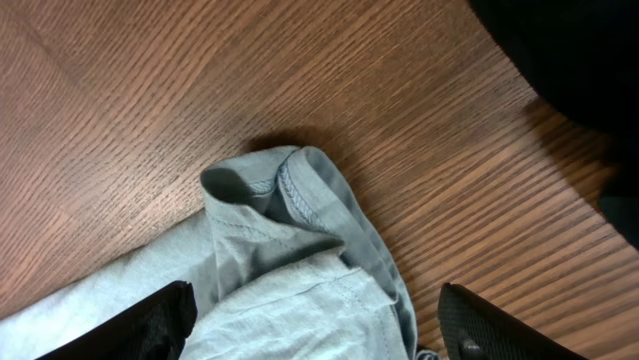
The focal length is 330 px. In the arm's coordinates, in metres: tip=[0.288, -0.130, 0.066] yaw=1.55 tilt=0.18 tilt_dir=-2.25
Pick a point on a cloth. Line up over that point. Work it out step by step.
Cloth: at (281, 255)
Spot straight below the gripper: (336, 207)
Error right in the picture ≈ -0.029 m
Error up in the picture ≈ -0.031 m
Picture right, in the arm's axes = (cos(yaw), sin(yaw)) = (cos(1.55), sin(1.55)) = (0.021, 1.000)
Picture up, in the arm's axes = (-sin(yaw), cos(yaw)) = (-1.000, 0.021)
Move = error right * picture right + error up * picture up = -0.029 * (0.021, 1.000) + (-0.031) * (-1.000, 0.021) = (0.030, -0.030) m
Target = tip + move = (0.288, -0.130) + (0.030, -0.030) = (0.318, -0.160) m
Length of the move = sqrt(0.030^2 + (-0.030)^2) = 0.042 m
Lined up before moving (within 0.02 m)? 0.042 >= 0.02, so no
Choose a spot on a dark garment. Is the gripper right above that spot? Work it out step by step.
Dark garment: at (566, 39)
Spot straight below the gripper: (336, 207)
Error right in the picture ≈ 0.088 m
Error up in the picture ≈ 0.075 m
Picture right, in the arm's axes = (cos(yaw), sin(yaw)) = (cos(1.55), sin(1.55)) = (0.021, 1.000)
Picture up, in the arm's axes = (-sin(yaw), cos(yaw)) = (-1.000, 0.021)
Move = error right * picture right + error up * picture up = 0.088 * (0.021, 1.000) + 0.075 * (-1.000, 0.021) = (-0.073, 0.090) m
Target = tip + move = (0.288, -0.130) + (-0.073, 0.090) = (0.215, -0.040) m
Length of the move = sqrt((-0.073)^2 + 0.090^2) = 0.116 m
Lined up (within 0.02 m)? 0.116 >= 0.02, so no
